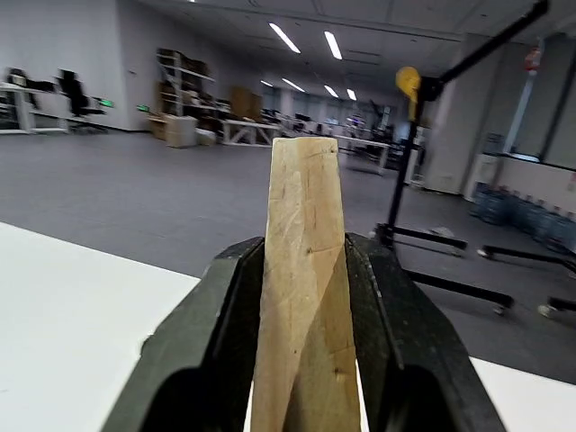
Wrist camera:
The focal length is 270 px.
Prompt: Depth to point (295, 360), please.
A. 7.9 centimeters
B. 16.8 centimeters
C. 1.8 centimeters
D. 3.7 centimeters
Response: A. 7.9 centimeters

Prompt: does point (136, 273) sit further than 60 centimeters away from the lens
A. Yes
B. No
Response: B. No

Prompt: Along the viewing direction, how far away is point (13, 301)?
A. 54.0 centimeters
B. 12.8 centimeters
C. 20.7 centimeters
D. 33.4 centimeters
Response: D. 33.4 centimeters

Prompt: Please estimate how far point (13, 301) lies from point (314, 181).
A. 23.5 centimeters
B. 43.8 centimeters
Response: B. 43.8 centimeters

